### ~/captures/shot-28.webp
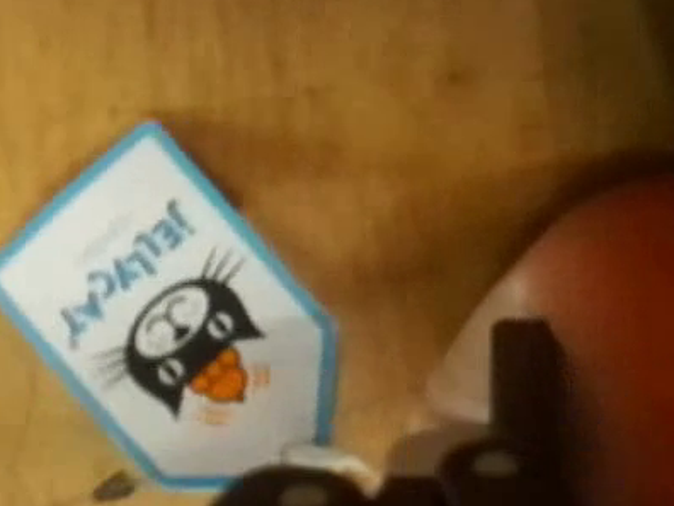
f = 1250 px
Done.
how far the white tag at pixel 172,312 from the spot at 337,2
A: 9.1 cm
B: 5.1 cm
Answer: B: 5.1 cm
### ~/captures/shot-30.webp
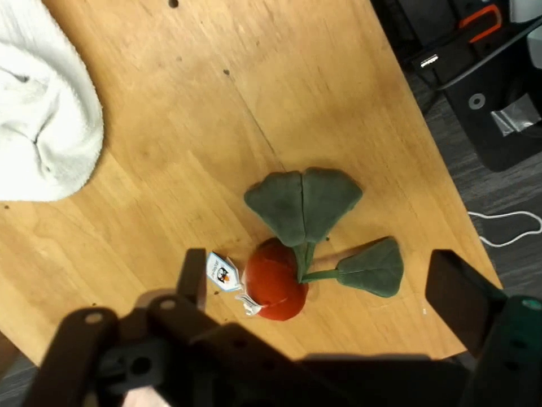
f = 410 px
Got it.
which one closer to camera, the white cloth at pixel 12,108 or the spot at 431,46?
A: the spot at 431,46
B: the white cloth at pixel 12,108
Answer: B: the white cloth at pixel 12,108
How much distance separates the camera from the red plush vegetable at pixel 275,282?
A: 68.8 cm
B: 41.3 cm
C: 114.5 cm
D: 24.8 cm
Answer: B: 41.3 cm
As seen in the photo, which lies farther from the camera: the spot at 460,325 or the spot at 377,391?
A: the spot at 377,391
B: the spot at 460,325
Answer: B: the spot at 460,325
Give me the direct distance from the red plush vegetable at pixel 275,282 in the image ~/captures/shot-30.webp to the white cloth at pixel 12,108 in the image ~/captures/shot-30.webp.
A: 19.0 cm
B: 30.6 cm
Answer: B: 30.6 cm
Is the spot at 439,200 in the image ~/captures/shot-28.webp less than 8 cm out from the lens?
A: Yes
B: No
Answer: B: No
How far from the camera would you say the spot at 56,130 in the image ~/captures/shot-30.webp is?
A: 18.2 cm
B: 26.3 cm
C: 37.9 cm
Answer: C: 37.9 cm
